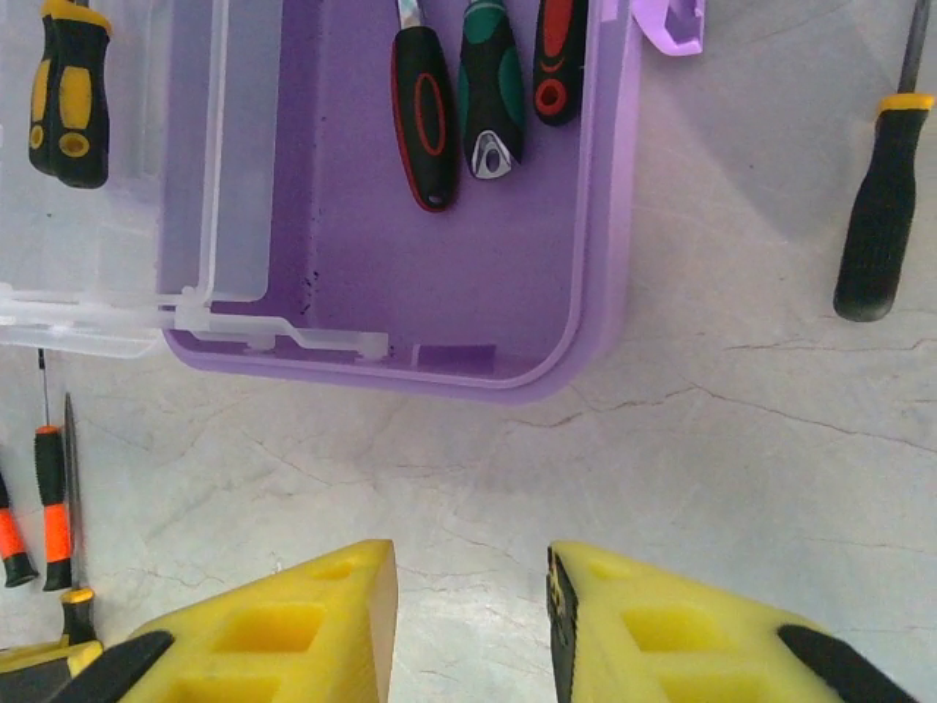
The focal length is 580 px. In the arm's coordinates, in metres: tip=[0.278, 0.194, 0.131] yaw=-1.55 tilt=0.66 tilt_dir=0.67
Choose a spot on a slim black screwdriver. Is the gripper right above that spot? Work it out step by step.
Slim black screwdriver: at (883, 205)
Spot straight below the gripper: (617, 468)
Error right in the image: about 0.077 m
Error up in the image: about 0.076 m
Image right, in the arm's axes = (cos(yaw), sin(yaw)) = (cos(-1.55), sin(-1.55)) = (0.021, -1.000)
Image up, in the arm's axes = (-sin(yaw), cos(yaw)) = (1.000, 0.021)
Move = error right * image right + error up * image up = 0.077 * (0.021, -1.000) + 0.076 * (1.000, 0.021) = (0.078, -0.075) m
Goal = tip + move = (0.278, 0.194) + (0.078, -0.075) = (0.356, 0.119) m
Distance to move = sqrt(0.078^2 + (-0.075)^2) = 0.108 m
Lined up (within 0.02 m)? 0.108 >= 0.02, so no
